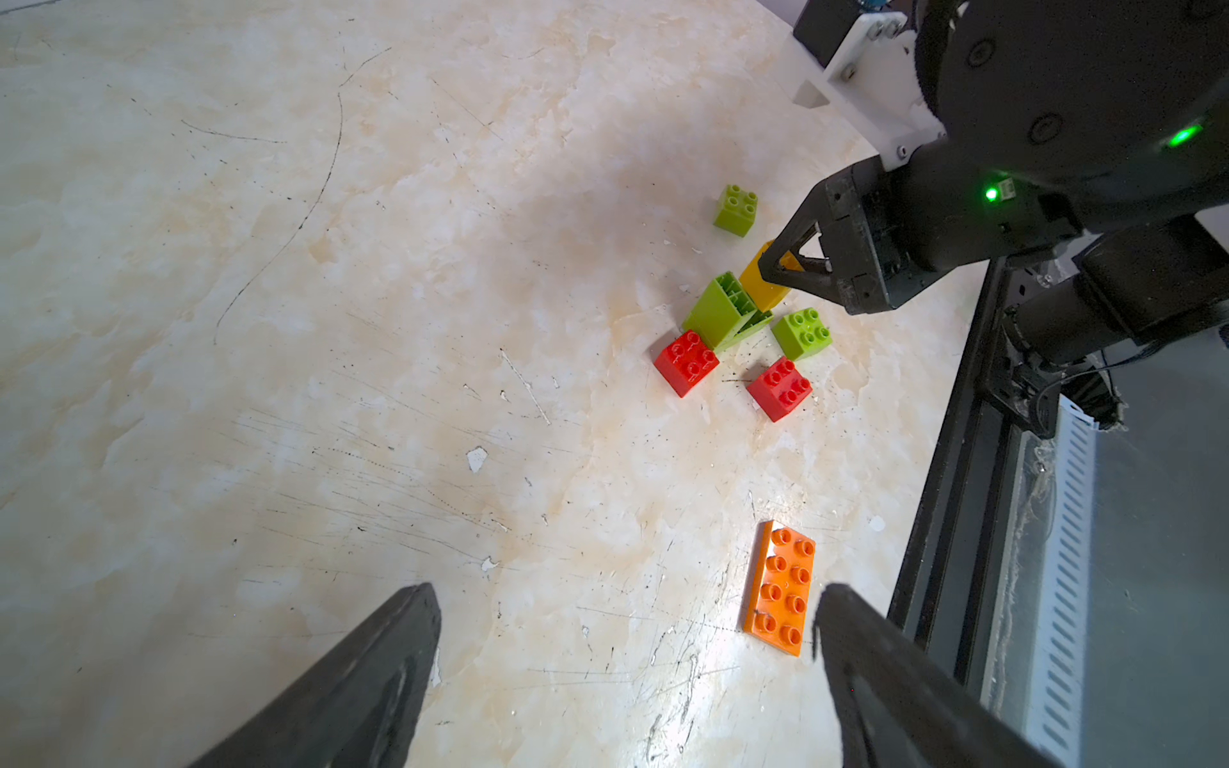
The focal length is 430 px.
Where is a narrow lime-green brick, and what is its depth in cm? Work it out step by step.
Location: (800, 331)
Edge pixels: (780, 346), (821, 323)
Span in the image = √((821 - 780)² + (346 - 323)²) = 47 px
Real span ≈ 3.7 cm
Distance from the camera = focal length × real span / span in the image = 430 × 3.7 / 47 = 33.9 cm
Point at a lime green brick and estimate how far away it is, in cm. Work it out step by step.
Location: (723, 310)
Edge pixels: (701, 296), (741, 330)
Span in the image = √((741 - 701)² + (330 - 296)²) = 52 px
Real span ≈ 3.6 cm
Distance from the camera = focal length × real span / span in the image = 430 × 3.6 / 52 = 29.8 cm
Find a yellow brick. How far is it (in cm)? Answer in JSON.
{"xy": [765, 294], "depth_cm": 31.2}
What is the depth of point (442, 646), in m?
0.212
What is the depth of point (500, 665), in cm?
21.5
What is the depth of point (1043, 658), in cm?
28.6
